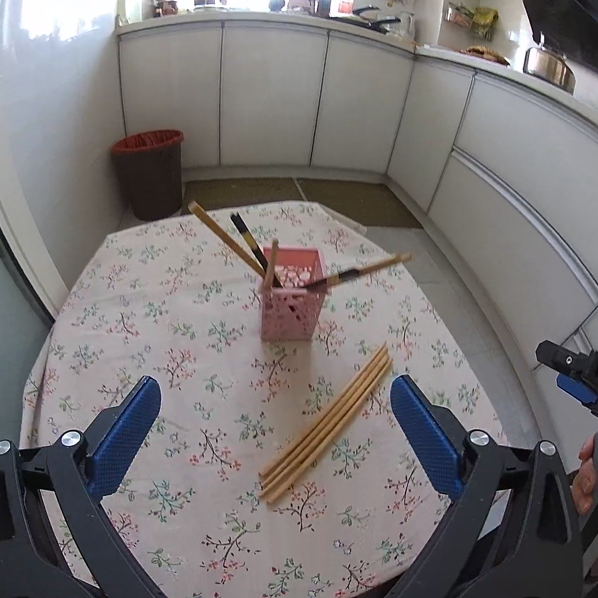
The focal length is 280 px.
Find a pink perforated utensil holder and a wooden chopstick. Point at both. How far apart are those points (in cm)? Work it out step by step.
Pink perforated utensil holder: at (289, 310), depth ≈ 31.8 cm
Wooden chopstick: at (324, 414), depth ≈ 29.8 cm
Difference in the image plane ≈ 12.3 cm
Depth difference = 31.8 - 29.8 = 2.0 cm
Total distance = sqrt(difference in the image plane^2 + depth difference^2) = sqrt(12.3^2 + 2.0^2) = 12.5 cm
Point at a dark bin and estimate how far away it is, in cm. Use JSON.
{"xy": [145, 158], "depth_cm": 75.8}
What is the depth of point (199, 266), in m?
0.442
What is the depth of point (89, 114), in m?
0.566
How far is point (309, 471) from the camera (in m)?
0.259
